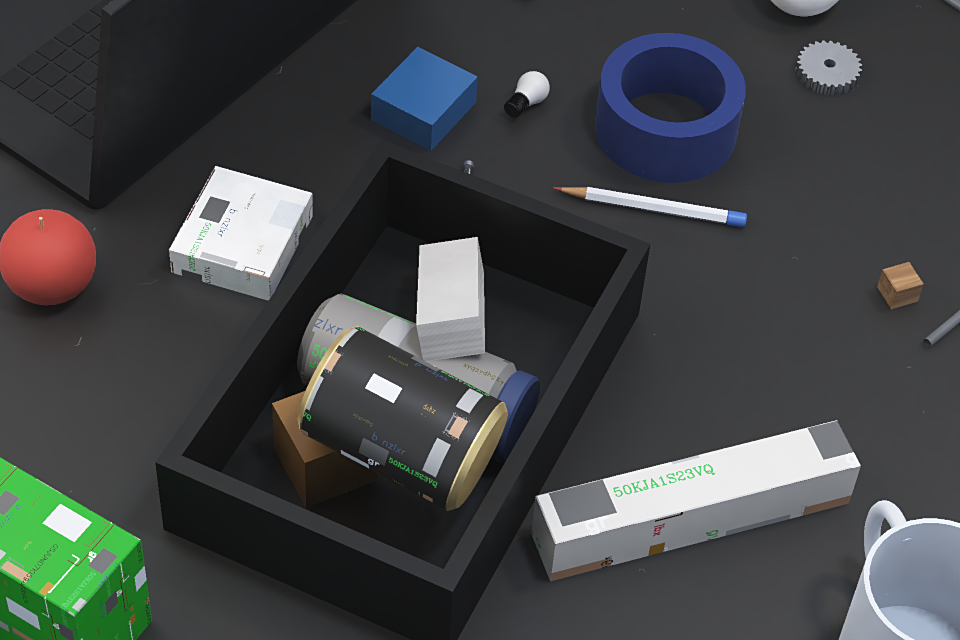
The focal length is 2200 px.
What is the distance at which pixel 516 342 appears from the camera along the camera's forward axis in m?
1.493

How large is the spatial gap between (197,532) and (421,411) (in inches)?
6.87

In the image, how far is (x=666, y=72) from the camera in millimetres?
1633

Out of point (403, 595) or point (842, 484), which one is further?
point (842, 484)

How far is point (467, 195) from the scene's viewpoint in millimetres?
1488

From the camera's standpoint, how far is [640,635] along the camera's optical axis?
1360 millimetres

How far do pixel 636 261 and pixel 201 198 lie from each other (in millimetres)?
310

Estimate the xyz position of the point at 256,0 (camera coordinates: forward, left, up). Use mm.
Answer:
(1536, 156, 223)

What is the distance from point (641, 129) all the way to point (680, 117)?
0.084 metres

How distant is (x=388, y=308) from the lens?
1506 millimetres

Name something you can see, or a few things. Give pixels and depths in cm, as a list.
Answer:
- pencil (657, 205): 156.8 cm

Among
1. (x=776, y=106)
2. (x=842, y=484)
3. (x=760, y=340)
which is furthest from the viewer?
(x=776, y=106)

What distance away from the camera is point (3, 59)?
5.326ft

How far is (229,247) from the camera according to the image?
1504mm

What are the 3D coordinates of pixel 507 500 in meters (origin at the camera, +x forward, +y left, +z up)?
(1.335, -0.017, -0.109)

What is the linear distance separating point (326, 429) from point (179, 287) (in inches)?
9.35

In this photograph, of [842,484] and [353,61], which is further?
[353,61]

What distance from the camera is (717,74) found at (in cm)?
160.5
